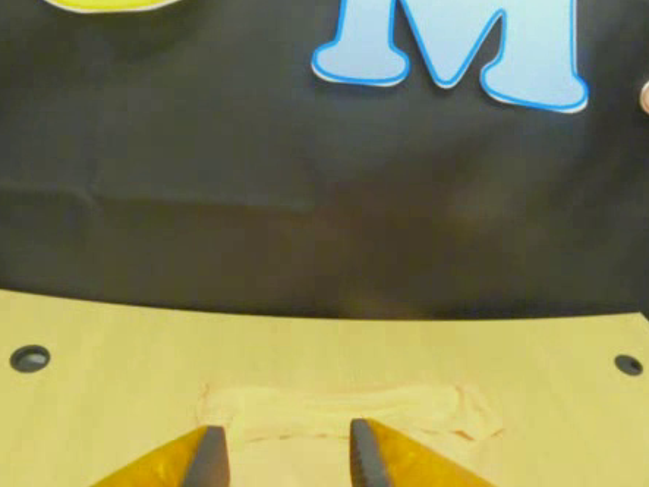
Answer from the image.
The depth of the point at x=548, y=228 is 71 centimeters.
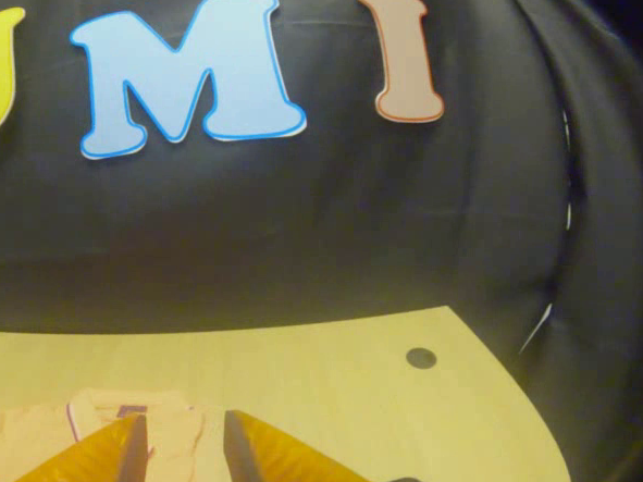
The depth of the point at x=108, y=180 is 51 centimeters.
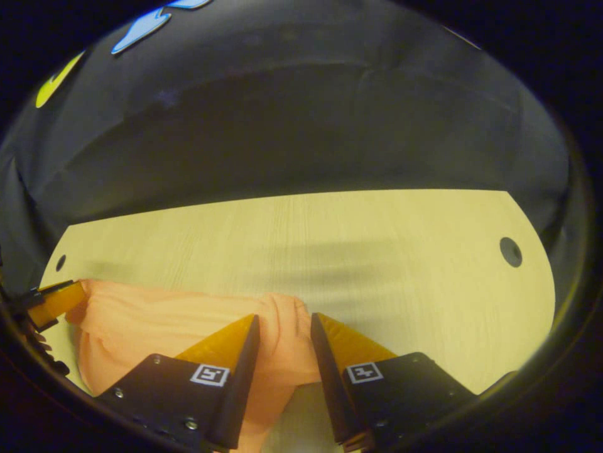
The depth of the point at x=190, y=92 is 18 centimeters.
